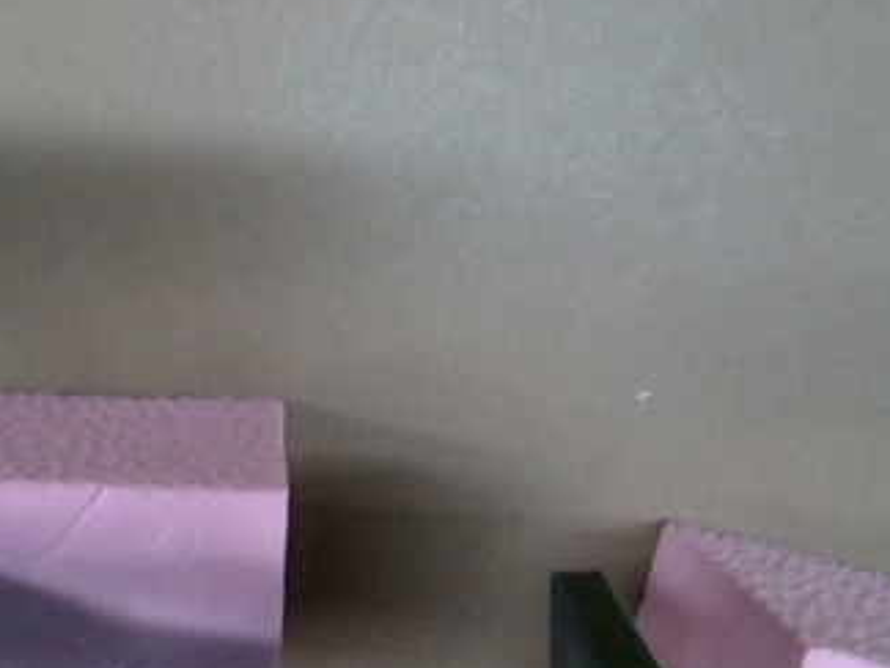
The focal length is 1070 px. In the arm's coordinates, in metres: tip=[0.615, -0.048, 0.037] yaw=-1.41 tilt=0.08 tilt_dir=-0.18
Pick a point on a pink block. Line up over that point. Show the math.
Pink block: at (94, 542)
Spot straight below the gripper: (241, 589)
Error right in the image ≈ -0.020 m
Error up in the image ≈ 0.012 m
Image right, in the arm's axes = (cos(yaw), sin(yaw)) = (cos(-1.41), sin(-1.41)) = (0.160, -0.987)
Image up, in the arm's axes = (-sin(yaw), cos(yaw)) = (0.987, 0.160)
Move = error right × image right + error up × image up = -0.020 × (0.160, -0.987) + 0.012 × (0.987, 0.160) = (0.009, 0.022) m
Target = tip + move = (0.615, -0.048) + (0.009, 0.022) = (0.624, -0.026) m
Distance to move = √(0.009² + 0.022²) = 0.024 m
Already lined up (within 0.02 m)? 0.024 ≥ 0.02, so no
